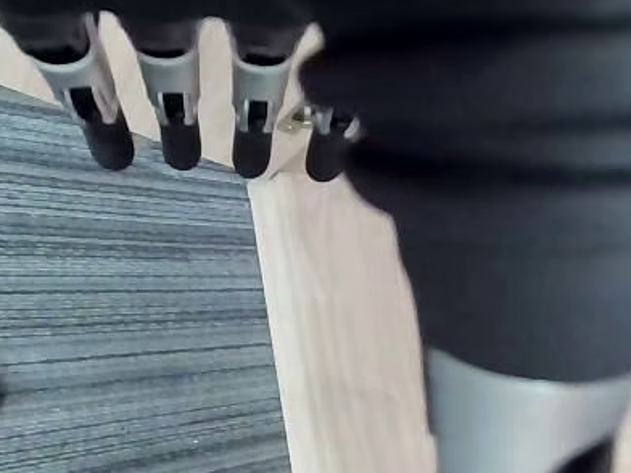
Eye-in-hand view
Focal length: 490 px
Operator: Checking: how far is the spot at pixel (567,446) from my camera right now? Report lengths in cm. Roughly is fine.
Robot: ~5 centimetres
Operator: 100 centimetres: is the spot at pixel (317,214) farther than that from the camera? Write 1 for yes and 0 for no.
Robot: 0
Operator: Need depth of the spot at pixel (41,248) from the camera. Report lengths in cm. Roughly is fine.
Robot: ~42 centimetres
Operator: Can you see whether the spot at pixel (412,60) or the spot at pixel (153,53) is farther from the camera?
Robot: the spot at pixel (153,53)
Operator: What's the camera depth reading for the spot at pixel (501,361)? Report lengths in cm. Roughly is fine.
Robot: ~5 centimetres
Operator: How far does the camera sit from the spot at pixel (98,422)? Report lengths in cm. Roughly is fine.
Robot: ~40 centimetres
